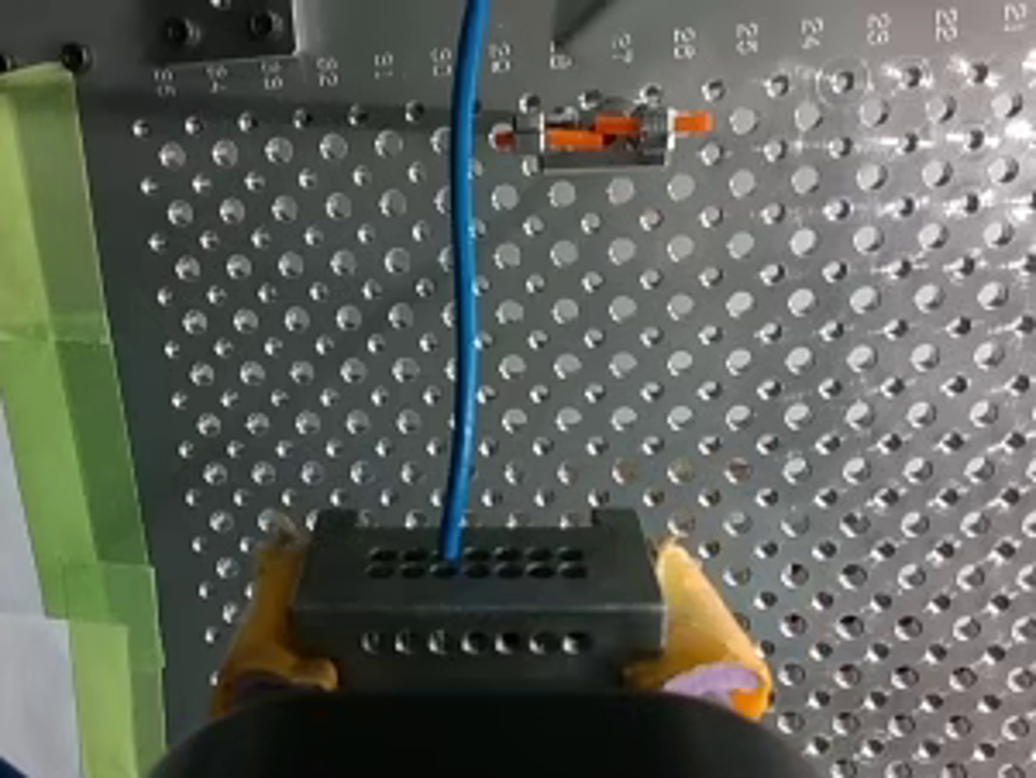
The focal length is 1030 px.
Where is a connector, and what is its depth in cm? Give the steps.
Position in the image: (476, 580)
Edge pixels: (294, 598), (659, 598)
Apparent span = 659 - 294 = 365 px
Real span: about 4.0 cm
Distance = focal length * real span / apparent span = 1030 * 4.0 / 365 = 11.3 cm
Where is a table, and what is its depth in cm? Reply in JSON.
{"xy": [931, 428], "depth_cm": 35.9}
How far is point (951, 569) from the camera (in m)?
0.37
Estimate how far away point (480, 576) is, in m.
0.12
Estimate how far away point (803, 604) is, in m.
0.38
